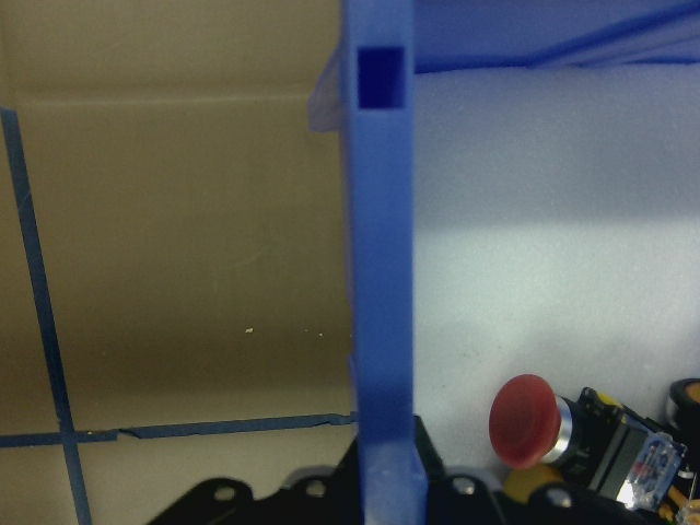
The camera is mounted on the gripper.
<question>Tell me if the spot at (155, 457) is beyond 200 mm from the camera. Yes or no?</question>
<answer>Yes</answer>
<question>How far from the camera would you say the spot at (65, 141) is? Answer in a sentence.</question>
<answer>Looking through the camera, the spot at (65, 141) is about 322 mm away.</answer>
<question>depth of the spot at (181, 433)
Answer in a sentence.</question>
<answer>Relative to the camera, the spot at (181, 433) sits at a depth of 375 mm.</answer>
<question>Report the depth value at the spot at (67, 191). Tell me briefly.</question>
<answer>The depth at the spot at (67, 191) is 329 mm.</answer>
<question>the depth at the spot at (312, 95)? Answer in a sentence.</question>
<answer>The image puts the spot at (312, 95) at a depth of 323 mm.</answer>
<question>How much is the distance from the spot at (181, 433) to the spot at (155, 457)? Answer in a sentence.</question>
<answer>The spot at (181, 433) and the spot at (155, 457) are 28 mm apart.</answer>
